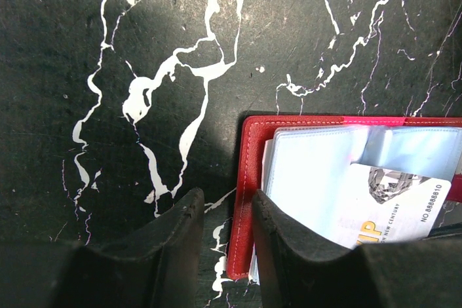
With the camera at the origin and axes x right, y down, z forward, what are the coordinates of the white credit card in mm? (91, 23, 162)
